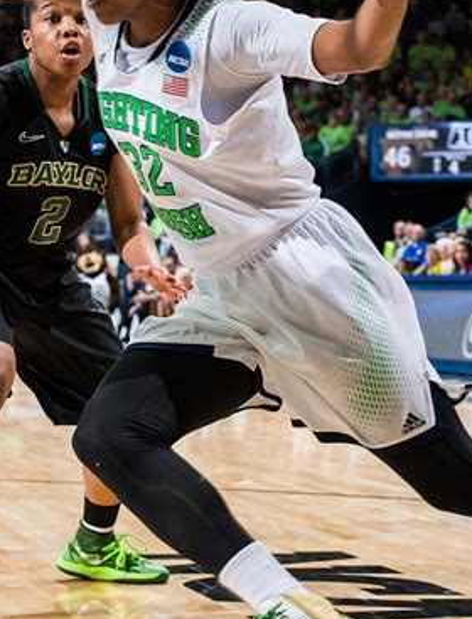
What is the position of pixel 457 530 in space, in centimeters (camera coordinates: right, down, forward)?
(83, 83, 518)

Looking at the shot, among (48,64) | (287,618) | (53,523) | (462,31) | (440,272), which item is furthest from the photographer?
(462,31)

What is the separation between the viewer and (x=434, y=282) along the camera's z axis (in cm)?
1290

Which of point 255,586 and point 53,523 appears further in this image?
point 53,523

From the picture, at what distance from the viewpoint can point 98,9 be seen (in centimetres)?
297

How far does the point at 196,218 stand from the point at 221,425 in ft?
20.2

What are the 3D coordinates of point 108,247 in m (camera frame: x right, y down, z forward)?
(-1.61, -0.79, 17.39)

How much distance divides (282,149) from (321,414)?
0.57 meters

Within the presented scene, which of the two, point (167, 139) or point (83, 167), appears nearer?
point (167, 139)

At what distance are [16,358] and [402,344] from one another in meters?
1.50

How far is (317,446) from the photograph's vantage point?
7971 mm

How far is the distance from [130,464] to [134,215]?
5.30ft

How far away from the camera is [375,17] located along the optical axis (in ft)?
7.75

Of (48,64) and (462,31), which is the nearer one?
(48,64)

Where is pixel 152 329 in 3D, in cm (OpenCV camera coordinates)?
(-18, 4, 304)

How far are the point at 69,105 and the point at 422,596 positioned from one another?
179cm

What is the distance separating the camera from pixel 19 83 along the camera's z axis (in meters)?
4.06

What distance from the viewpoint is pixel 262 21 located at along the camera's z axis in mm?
2658

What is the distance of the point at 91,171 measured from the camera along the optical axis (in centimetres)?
411

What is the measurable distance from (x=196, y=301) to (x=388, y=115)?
16.5 metres

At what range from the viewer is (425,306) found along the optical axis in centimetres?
1297

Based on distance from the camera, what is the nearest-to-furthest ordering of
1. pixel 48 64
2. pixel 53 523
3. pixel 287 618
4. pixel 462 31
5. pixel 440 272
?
pixel 287 618 < pixel 48 64 < pixel 53 523 < pixel 440 272 < pixel 462 31

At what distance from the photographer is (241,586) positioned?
2571 millimetres
